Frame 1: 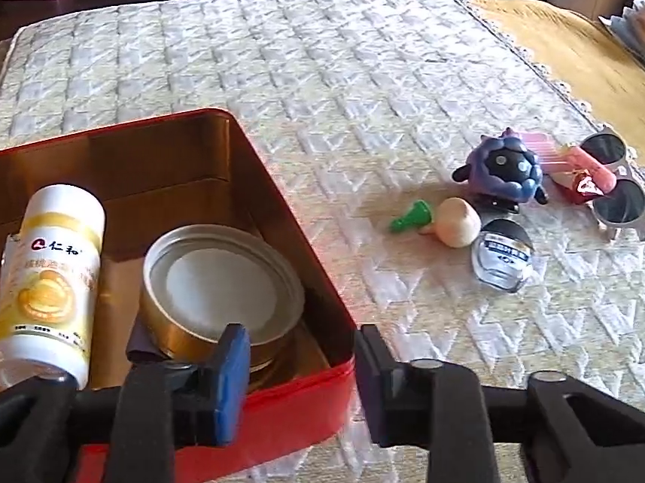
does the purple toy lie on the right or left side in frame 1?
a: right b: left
a
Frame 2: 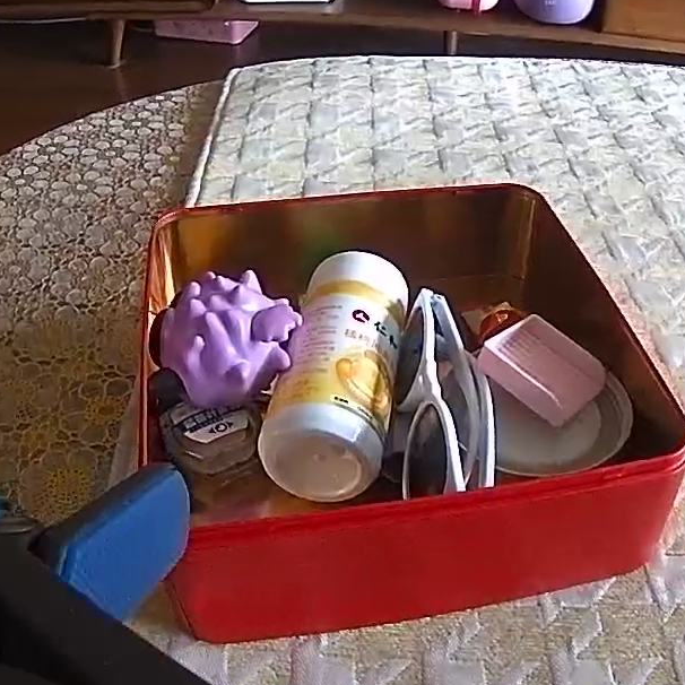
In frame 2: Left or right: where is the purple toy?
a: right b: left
b
